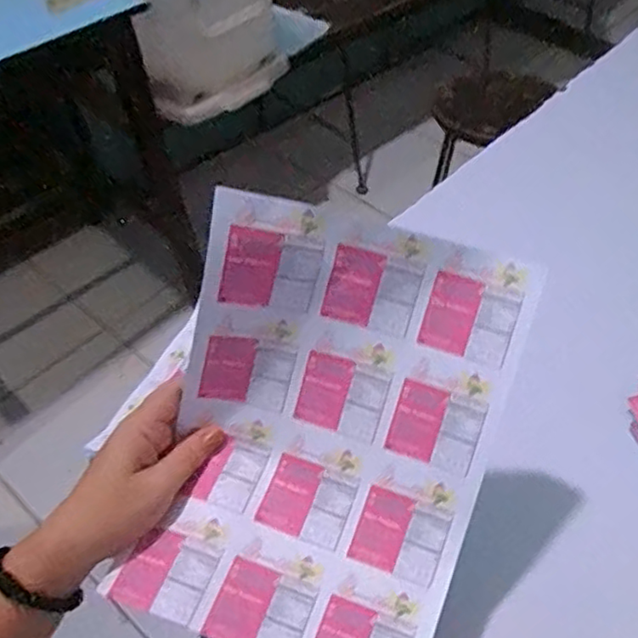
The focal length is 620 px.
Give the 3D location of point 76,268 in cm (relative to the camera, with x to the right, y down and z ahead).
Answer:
(-62.9, -12.5, 172.4)

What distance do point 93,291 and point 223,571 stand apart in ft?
4.842

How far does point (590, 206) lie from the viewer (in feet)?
2.001

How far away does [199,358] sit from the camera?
410mm

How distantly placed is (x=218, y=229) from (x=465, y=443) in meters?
0.202

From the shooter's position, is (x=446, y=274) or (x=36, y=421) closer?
(x=446, y=274)

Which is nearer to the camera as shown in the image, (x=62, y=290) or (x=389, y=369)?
(x=389, y=369)

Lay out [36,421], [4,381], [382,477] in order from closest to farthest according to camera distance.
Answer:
[382,477] < [36,421] < [4,381]

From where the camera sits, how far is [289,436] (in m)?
0.424

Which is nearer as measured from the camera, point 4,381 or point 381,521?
point 381,521

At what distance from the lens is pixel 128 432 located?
15.72 inches

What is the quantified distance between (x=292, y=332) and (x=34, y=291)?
4.909 ft

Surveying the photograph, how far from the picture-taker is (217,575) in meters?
0.383

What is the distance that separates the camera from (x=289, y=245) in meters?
0.381

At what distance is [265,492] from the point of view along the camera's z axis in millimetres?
415

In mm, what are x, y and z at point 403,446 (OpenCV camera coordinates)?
(56, 85, 404)

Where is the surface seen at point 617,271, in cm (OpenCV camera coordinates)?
(29.0, -4.7, 58.1)

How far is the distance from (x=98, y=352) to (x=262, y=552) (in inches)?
57.07

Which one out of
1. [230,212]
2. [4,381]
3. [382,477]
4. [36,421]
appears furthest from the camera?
[4,381]

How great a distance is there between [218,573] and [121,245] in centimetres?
148.3

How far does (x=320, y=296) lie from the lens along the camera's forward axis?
0.401m

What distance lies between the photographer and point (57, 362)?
67.55 inches

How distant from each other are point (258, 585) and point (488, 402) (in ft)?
0.611
